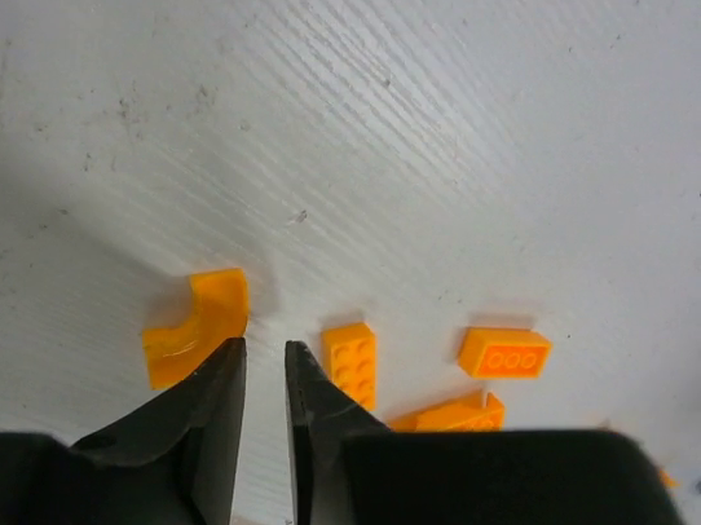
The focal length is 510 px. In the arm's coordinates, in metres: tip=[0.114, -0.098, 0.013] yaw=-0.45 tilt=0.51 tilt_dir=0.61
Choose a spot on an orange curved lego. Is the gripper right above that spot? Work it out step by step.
Orange curved lego: pixel (179, 349)
Where the gripper would land: (260, 308)
Error right in the image ≈ -0.027 m
Error up in the image ≈ -0.004 m
Image right, in the arm's axes = (cos(yaw), sin(yaw)) = (cos(-0.45), sin(-0.45)) = (0.900, -0.435)
Image up, in the arm's axes = (-sin(yaw), cos(yaw)) = (0.435, 0.900)
Move = error right × image right + error up × image up = -0.027 × (0.900, -0.435) + (-0.004) × (0.435, 0.900) = (-0.026, 0.008) m
Goal = tip + move = (0.114, -0.098) + (-0.026, 0.008) = (0.088, -0.090) m
Length of the move = √((-0.026)² + 0.008²) = 0.027 m
Lined up (within 0.02 m)? 0.027 ≥ 0.02, so no
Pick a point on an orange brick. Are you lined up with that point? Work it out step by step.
Orange brick: pixel (492, 353)
Where the gripper would land: (260, 308)
Error right in the image ≈ 0.084 m
Error up in the image ≈ -0.027 m
Image right, in the arm's axes = (cos(yaw), sin(yaw)) = (cos(-0.45), sin(-0.45)) = (0.900, -0.435)
Image up, in the arm's axes = (-sin(yaw), cos(yaw)) = (0.435, 0.900)
Move = error right × image right + error up × image up = 0.084 × (0.900, -0.435) + (-0.027) × (0.435, 0.900) = (0.064, -0.061) m
Goal = tip + move = (0.114, -0.098) + (0.064, -0.061) = (0.178, -0.159) m
Length of the move = √(0.064² + (-0.061)²) = 0.088 m
Lined up (within 0.02 m)? 0.088 ≥ 0.02, so no
